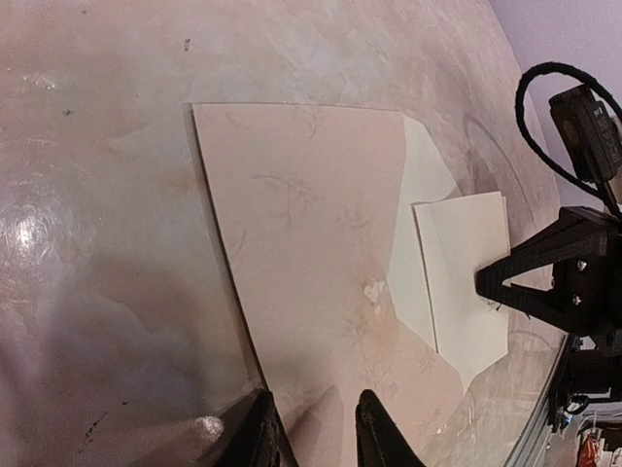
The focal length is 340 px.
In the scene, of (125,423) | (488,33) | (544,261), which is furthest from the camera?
(488,33)

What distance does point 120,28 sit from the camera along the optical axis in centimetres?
8.2

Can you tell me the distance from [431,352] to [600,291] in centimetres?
10.8

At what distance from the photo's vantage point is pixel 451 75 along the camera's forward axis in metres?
0.226

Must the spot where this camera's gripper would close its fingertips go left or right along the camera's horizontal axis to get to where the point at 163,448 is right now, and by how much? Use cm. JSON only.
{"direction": "left", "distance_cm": 4.1}

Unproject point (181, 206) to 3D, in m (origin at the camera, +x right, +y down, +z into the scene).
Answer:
(-0.036, -0.008, 0.090)

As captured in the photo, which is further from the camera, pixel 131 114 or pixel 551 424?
pixel 551 424

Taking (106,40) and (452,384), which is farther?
(452,384)

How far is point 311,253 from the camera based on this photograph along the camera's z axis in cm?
11.6

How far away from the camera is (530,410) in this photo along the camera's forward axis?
0.833 ft

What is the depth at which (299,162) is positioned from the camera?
119 millimetres

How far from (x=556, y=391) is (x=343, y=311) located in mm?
359

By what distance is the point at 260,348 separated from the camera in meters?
0.099

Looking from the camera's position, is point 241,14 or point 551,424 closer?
point 241,14

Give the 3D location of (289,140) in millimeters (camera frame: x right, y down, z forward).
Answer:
(-8, -33, 118)

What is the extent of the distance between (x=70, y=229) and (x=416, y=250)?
0.137m

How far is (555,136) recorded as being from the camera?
47.1 centimetres

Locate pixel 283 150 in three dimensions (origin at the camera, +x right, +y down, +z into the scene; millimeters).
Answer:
(-10, -29, 115)

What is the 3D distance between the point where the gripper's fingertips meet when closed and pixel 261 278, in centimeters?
4.2

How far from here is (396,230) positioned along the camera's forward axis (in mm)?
146

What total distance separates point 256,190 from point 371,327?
68 mm

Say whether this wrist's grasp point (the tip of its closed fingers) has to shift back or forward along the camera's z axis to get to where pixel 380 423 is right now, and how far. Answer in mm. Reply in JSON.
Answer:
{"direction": "back", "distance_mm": 22}

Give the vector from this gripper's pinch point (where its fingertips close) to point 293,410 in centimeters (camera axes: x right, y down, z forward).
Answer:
(-0.7, 0.6, 0.7)

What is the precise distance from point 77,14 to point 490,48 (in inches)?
16.65

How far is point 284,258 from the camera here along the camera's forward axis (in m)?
0.109

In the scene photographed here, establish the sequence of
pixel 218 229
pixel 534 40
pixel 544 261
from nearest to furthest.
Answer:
pixel 218 229 → pixel 544 261 → pixel 534 40

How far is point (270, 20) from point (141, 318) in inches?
4.72
